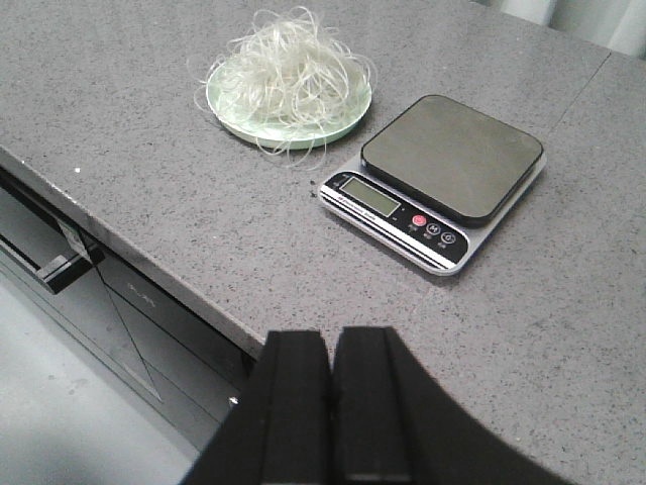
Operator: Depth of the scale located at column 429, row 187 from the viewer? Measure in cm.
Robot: The depth is 44.3cm.
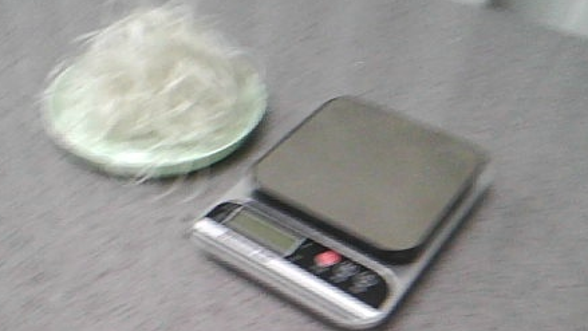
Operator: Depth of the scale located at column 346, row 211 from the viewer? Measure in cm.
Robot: The depth is 45.0cm.
